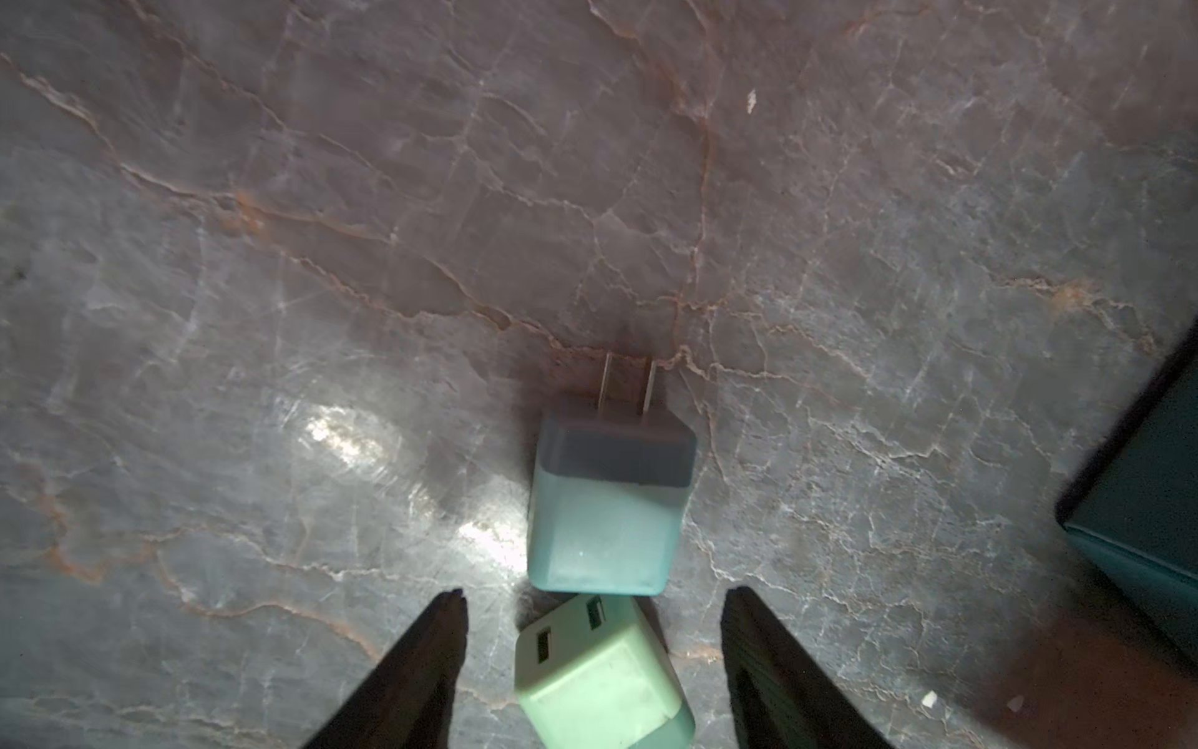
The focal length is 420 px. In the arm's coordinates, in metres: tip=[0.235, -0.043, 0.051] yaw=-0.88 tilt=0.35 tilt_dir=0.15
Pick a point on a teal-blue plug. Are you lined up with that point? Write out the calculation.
Teal-blue plug: at (606, 507)
Spot straight below the gripper: (582, 562)
Gap right in the picture ≈ 0.006 m
Gap up in the picture ≈ 0.014 m
Picture right, in the arm's axes = (cos(yaw), sin(yaw)) = (cos(-0.88), sin(-0.88)) = (0.637, -0.771)
Picture up, in the arm's axes = (-sin(yaw), cos(yaw)) = (0.771, 0.637)
Move = gap right · picture right + gap up · picture up = 0.006 · (0.637, -0.771) + 0.014 · (0.771, 0.637) = (0.015, 0.004) m
Goal = tip + move = (0.235, -0.043) + (0.015, 0.004) = (0.250, -0.039) m
Distance to move = √(0.015² + 0.004²) = 0.016 m
Lined up (within 0.02 m)? 0.016 < 0.02, so yes
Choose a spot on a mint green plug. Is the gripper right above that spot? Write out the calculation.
Mint green plug: at (603, 675)
Spot straight below the gripper: (582, 562)
Gap right in the picture ≈ 0.006 m
Gap up in the picture ≈ -0.035 m
Picture right, in the arm's axes = (cos(yaw), sin(yaw)) = (cos(-0.88), sin(-0.88)) = (0.637, -0.771)
Picture up, in the arm's axes = (-sin(yaw), cos(yaw)) = (0.771, 0.637)
Move = gap right · picture right + gap up · picture up = 0.006 · (0.637, -0.771) + (-0.035) · (0.771, 0.637) = (-0.023, -0.027) m
Goal = tip + move = (0.235, -0.043) + (-0.023, -0.027) = (0.212, -0.070) m
Distance to move = √((-0.023)² + (-0.027)²) = 0.035 m
Lined up (within 0.02 m)? 0.035 ≥ 0.02, so no
